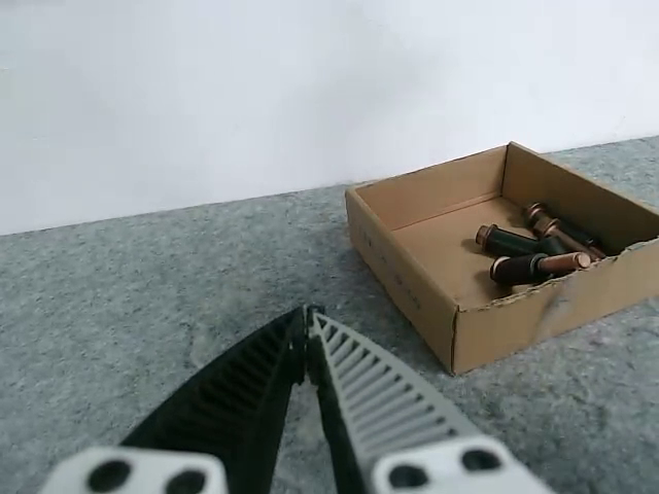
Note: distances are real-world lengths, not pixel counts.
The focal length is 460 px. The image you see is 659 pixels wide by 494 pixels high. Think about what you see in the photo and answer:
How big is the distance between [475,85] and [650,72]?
168 millimetres

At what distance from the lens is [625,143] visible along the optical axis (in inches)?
18.15

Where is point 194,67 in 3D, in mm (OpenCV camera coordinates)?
(-118, -156, 405)

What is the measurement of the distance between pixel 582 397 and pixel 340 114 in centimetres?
30.8

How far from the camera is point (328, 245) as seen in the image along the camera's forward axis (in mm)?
381

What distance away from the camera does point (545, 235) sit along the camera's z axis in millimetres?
327

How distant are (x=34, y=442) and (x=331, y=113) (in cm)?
33.6

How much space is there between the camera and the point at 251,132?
43.9cm

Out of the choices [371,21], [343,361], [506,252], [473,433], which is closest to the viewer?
[473,433]

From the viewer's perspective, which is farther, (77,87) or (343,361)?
(77,87)

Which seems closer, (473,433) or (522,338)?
(473,433)

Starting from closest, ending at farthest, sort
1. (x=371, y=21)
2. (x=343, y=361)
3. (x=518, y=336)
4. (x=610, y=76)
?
(x=343, y=361)
(x=518, y=336)
(x=371, y=21)
(x=610, y=76)

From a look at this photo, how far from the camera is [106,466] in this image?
2.83 inches

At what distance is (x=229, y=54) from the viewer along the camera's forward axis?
402 millimetres

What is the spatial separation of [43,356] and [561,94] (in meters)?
0.48

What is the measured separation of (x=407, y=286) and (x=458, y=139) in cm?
23.9

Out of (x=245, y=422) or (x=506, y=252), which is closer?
(x=245, y=422)

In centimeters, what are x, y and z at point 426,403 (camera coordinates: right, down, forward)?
(2.0, 3.2, 9.5)

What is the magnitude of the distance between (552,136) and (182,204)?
0.38 meters

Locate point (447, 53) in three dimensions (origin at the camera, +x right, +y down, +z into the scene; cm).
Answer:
(10.4, -17.2, 41.4)

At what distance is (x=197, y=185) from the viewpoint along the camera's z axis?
464 mm

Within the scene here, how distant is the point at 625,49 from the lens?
0.42 meters

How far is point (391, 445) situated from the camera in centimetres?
8.5
